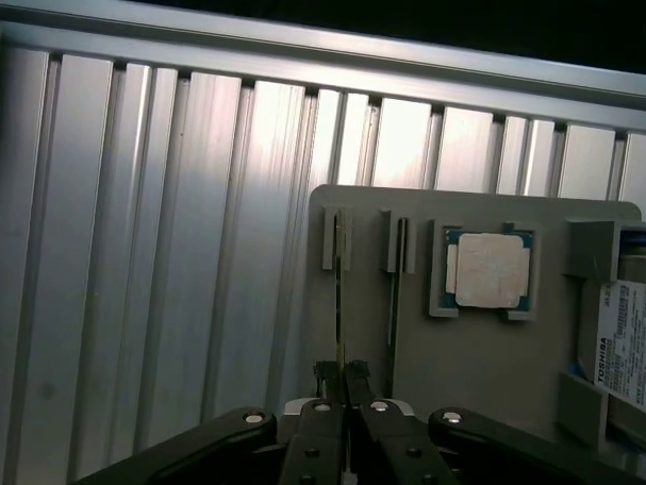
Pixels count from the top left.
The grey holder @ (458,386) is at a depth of 259 millimetres.
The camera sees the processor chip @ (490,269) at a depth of 246 millimetres.
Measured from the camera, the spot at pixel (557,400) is 261 millimetres away.
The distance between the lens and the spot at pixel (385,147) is 264 millimetres.
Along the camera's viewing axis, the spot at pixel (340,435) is 92 millimetres out.
